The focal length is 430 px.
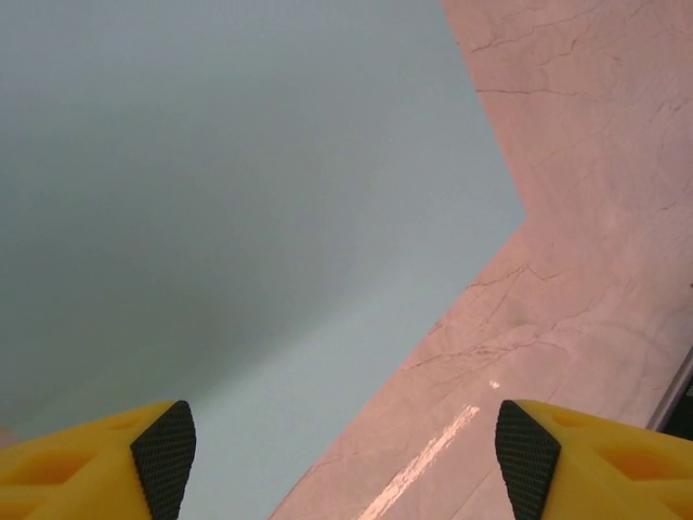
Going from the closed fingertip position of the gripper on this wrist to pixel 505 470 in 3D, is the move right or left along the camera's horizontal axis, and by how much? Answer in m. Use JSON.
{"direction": "right", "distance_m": 0.034}

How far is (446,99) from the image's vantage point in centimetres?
16.8

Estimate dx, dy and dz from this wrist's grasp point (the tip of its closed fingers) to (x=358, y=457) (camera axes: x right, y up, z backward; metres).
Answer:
(0.006, -0.033, -0.053)

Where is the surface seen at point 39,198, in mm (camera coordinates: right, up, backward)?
(-67, 14, -94)

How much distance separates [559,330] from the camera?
218mm

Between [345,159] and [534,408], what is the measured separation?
9.3 cm

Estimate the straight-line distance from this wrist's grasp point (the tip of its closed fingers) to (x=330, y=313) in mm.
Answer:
50

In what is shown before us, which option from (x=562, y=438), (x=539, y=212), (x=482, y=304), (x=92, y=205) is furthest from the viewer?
(x=539, y=212)

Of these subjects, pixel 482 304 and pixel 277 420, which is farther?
pixel 482 304

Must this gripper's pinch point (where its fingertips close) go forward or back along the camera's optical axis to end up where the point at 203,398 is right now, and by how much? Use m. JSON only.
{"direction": "forward", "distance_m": 0.023}

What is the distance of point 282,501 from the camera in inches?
5.11

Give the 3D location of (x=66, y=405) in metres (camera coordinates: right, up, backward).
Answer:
(-0.064, -0.034, -0.098)

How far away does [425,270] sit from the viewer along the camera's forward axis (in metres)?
0.163

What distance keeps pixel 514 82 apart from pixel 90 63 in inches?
6.75

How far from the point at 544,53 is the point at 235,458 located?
0.728 ft

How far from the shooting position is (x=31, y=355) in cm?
9.4

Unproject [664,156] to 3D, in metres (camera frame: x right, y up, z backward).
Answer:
(0.224, 0.073, -0.291)

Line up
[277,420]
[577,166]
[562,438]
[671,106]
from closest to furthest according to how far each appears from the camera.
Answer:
1. [562,438]
2. [277,420]
3. [577,166]
4. [671,106]

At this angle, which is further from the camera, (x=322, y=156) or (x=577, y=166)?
(x=577, y=166)

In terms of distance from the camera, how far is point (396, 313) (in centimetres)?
15.5

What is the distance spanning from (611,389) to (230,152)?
0.847ft

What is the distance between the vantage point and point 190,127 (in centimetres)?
11.3

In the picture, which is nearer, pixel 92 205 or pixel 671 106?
pixel 92 205

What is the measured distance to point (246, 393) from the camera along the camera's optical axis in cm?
12.3

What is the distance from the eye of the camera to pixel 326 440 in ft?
0.455

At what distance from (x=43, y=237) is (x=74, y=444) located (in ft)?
0.161

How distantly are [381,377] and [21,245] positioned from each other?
113 mm
